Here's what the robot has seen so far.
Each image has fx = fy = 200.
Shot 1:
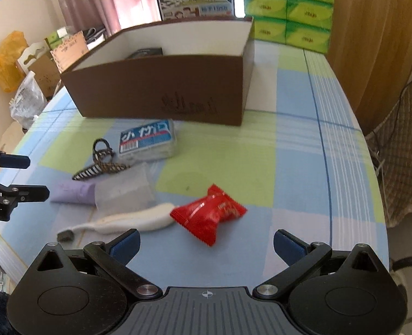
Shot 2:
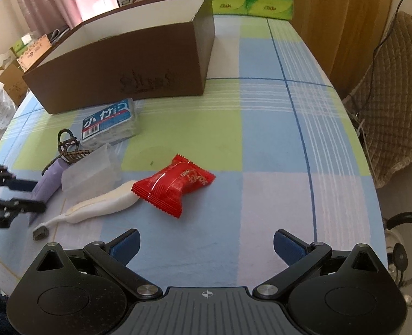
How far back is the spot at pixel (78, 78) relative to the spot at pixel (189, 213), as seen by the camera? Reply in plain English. By about 5.8 centimetres.
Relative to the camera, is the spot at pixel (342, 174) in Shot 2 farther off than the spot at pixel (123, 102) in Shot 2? no
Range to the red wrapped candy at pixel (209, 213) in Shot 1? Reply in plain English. The red wrapped candy at pixel (209, 213) in Shot 1 sits about 19.4 centimetres away.
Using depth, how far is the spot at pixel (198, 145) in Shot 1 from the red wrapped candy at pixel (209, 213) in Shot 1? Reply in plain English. Roughly 12.3 centimetres.
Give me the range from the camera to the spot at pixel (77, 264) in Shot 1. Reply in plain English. It's 7.1 centimetres away.
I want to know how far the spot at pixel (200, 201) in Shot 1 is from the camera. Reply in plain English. Depth: 20.2 centimetres.
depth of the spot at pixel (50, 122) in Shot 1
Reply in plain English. About 40.0 centimetres from the camera.
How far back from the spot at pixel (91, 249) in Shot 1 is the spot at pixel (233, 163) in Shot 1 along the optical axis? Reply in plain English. I'd say 18.9 centimetres.
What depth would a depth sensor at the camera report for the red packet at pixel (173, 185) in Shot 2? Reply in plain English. Close to 18.2 centimetres.
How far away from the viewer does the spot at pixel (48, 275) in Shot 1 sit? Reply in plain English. 4.9 centimetres from the camera.
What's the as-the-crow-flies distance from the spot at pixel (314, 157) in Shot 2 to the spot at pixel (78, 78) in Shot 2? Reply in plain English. They're about 35.5 centimetres apart.
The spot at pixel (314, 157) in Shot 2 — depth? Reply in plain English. Roughly 21.5 centimetres.
